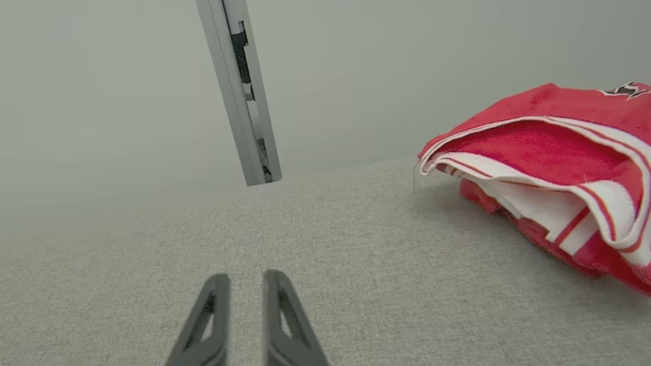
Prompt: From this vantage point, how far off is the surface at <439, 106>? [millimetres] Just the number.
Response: 724

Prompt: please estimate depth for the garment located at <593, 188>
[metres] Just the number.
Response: 0.239

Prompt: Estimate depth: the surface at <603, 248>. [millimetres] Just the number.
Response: 239

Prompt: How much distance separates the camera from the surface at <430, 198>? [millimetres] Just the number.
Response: 358

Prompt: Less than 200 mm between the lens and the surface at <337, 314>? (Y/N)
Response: N

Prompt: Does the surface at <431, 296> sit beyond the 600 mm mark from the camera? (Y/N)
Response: N

